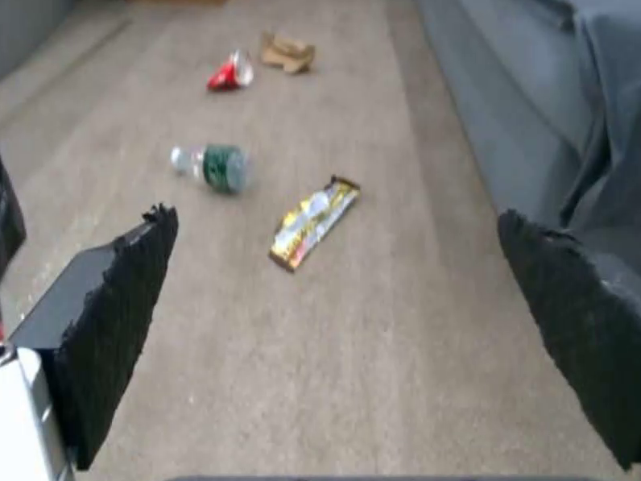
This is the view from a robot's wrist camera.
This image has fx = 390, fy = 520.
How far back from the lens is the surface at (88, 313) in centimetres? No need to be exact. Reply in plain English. About 7 centimeters from the camera.
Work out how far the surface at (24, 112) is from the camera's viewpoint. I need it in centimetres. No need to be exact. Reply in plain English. 91 centimeters or so.
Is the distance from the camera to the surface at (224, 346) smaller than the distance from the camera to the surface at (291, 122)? Yes.
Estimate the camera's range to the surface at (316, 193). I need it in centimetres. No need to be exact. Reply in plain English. Looks like 74 centimeters.
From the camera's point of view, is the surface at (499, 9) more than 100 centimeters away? No.
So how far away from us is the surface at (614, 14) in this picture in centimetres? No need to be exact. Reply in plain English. Somewhere near 44 centimeters.
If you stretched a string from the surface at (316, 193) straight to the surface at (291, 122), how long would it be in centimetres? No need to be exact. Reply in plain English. Approximately 24 centimeters.
